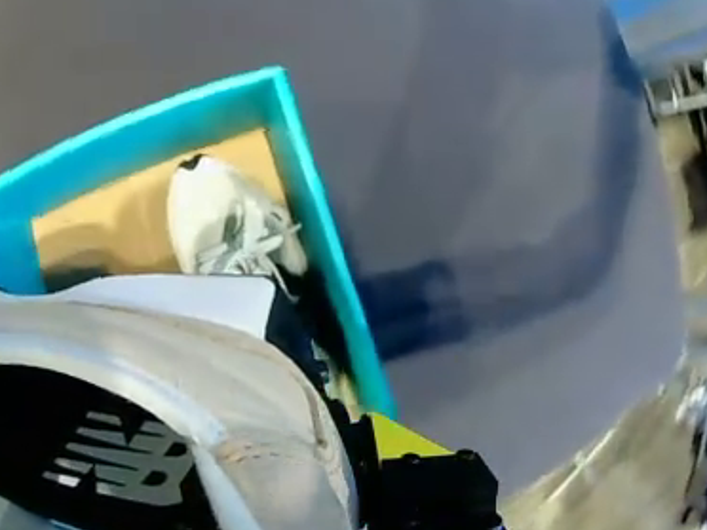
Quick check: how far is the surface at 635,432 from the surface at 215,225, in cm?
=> I get 238.9 cm.
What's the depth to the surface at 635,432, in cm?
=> Roughly 169.4 cm.
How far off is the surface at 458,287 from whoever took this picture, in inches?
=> It's about 18.0 in away.
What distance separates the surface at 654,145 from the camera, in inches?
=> It's 21.5 in away.
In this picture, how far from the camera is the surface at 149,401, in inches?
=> Depth: 2.8 in.
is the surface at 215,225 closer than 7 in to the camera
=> Nope.
